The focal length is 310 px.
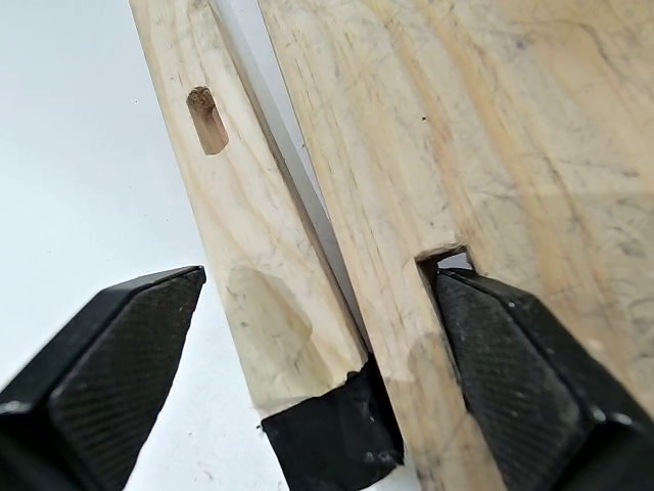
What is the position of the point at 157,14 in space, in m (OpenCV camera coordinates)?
(-0.081, -0.118, 0.147)

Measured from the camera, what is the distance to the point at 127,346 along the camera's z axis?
6.4cm

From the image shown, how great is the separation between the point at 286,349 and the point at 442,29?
0.12 meters

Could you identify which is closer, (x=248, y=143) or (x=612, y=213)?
(x=612, y=213)

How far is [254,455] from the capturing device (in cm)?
11.3

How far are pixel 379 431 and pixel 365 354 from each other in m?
0.02

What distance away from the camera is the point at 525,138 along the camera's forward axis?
0.303 ft

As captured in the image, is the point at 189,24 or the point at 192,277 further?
the point at 189,24

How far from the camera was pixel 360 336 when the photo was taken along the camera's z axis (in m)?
0.10

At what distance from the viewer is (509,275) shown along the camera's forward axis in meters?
0.09

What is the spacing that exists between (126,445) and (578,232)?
12.1 centimetres

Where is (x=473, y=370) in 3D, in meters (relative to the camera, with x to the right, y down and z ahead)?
(0.036, 0.027, 0.076)

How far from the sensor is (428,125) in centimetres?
10.0

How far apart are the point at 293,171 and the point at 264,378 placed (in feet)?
0.29

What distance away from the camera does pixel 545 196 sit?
0.290ft

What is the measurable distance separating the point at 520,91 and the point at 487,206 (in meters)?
0.04

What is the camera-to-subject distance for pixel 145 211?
144 millimetres

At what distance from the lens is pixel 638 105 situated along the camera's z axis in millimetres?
86

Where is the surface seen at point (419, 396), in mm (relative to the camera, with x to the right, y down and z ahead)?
(25, 36, 83)

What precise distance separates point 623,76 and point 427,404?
0.359 feet
